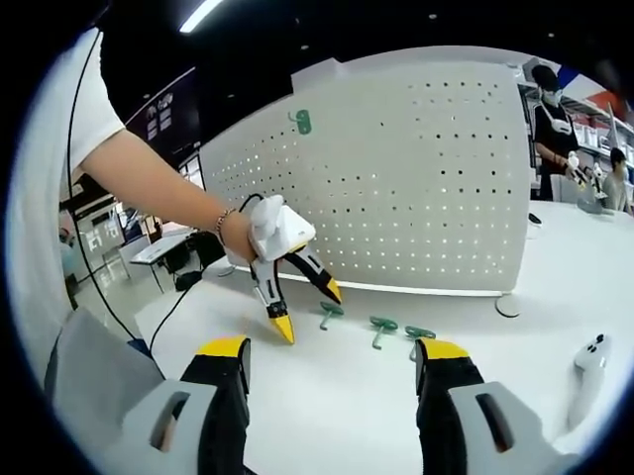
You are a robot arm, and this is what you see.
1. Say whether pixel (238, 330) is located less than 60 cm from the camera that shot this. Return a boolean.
True
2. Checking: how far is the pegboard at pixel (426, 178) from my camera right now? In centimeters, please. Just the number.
26.4
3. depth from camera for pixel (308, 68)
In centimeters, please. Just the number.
226.3
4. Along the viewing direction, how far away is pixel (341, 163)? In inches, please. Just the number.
12.4
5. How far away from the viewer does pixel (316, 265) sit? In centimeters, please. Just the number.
34.2
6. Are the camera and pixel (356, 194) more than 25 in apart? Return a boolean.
False
